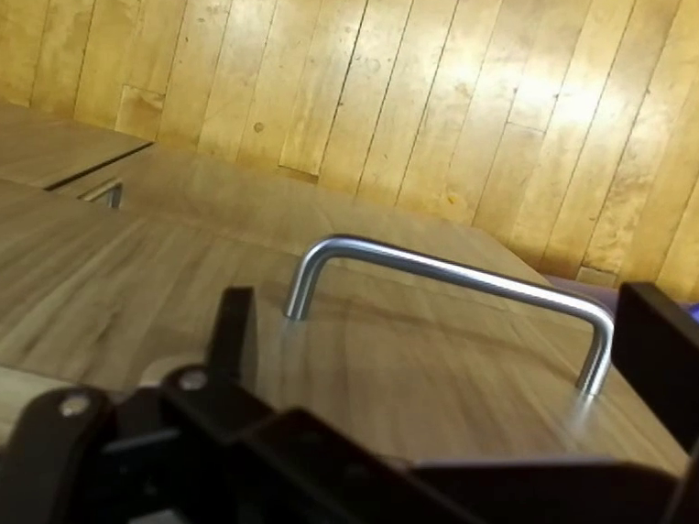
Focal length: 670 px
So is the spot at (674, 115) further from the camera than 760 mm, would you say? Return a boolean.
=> true
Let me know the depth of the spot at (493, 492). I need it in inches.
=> The depth is 3.6 in.
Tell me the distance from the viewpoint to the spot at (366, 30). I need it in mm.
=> I'd say 892 mm.
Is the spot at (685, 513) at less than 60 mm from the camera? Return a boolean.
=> false
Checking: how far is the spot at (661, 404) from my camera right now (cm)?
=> 14.5 cm, roughly.
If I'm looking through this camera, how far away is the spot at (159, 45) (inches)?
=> Roughly 34.5 in.
